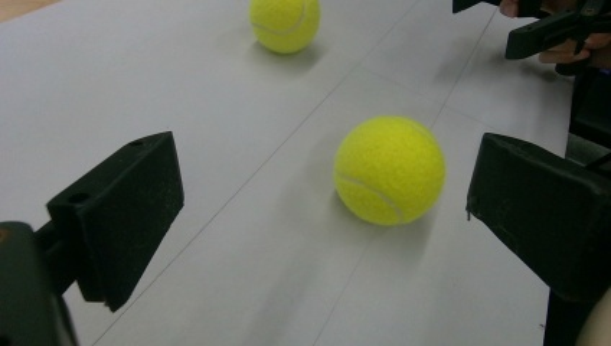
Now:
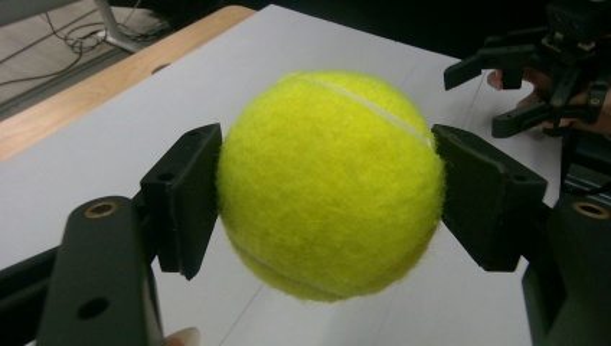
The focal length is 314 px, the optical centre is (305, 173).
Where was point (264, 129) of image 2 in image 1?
moved
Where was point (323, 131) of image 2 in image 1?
moved
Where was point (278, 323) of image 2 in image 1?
[241, 245]
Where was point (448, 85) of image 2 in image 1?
[456, 9]
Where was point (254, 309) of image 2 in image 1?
[213, 228]
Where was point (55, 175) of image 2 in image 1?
out of view
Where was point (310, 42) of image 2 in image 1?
out of view
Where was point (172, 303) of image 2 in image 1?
hidden
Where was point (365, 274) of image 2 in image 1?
moved
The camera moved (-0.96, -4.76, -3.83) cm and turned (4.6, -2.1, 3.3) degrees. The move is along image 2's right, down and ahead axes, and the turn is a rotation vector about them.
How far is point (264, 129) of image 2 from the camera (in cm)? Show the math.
In image 1: it moved, so can't triangulate
Depth ≈ 6.9 cm
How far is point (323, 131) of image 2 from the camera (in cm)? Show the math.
In image 1: it moved, so can't triangulate
Depth ≈ 6.5 cm
